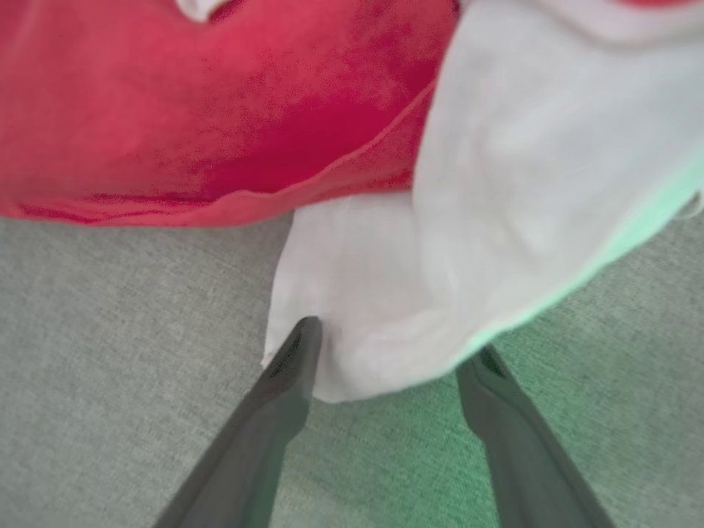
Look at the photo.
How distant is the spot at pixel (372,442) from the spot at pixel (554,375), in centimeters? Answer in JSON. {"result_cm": 5.9}
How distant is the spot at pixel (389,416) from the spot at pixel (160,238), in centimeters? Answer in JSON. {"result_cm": 8.6}
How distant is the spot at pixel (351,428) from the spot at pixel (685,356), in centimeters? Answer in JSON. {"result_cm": 10.7}
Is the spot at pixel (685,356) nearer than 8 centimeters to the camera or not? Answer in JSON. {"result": false}
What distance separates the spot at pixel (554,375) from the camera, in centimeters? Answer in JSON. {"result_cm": 10.7}
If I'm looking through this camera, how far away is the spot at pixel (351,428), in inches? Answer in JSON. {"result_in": 4.3}
